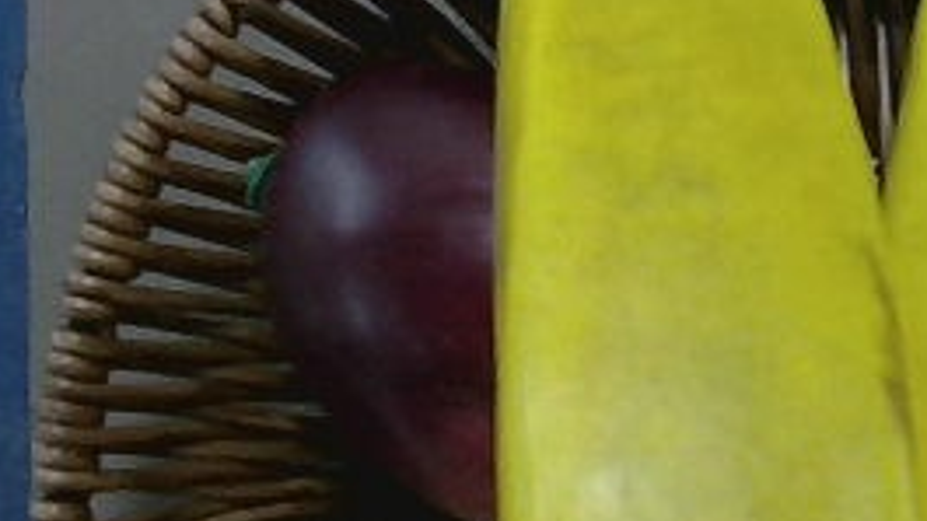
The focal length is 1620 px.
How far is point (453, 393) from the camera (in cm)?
20.6
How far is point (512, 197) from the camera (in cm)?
16.2
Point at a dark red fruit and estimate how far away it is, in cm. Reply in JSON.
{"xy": [383, 183], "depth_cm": 21.0}
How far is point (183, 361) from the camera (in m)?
0.239
